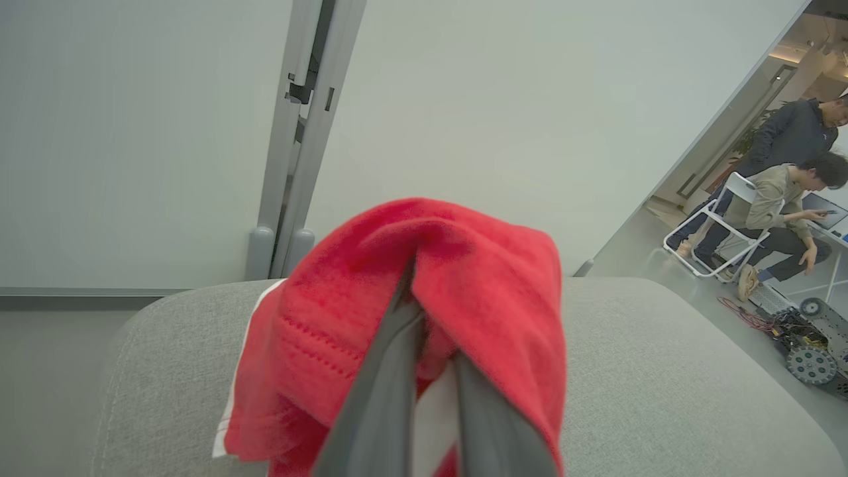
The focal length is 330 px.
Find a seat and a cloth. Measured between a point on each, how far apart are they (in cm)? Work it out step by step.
Seat: pixel (740, 186), depth ≈ 199.5 cm
Cloth: pixel (758, 216), depth ≈ 191.3 cm
Gap in the image plane ≈ 19.8 cm
Depth gap = 199.5 − 191.3 = 8.2 cm
Total distance = √(gap in the image plane² + depth gap²) = √(19.8² + 8.2²) = 21.4 cm
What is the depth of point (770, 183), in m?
1.85
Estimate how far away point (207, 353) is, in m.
0.26
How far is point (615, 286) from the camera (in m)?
0.65
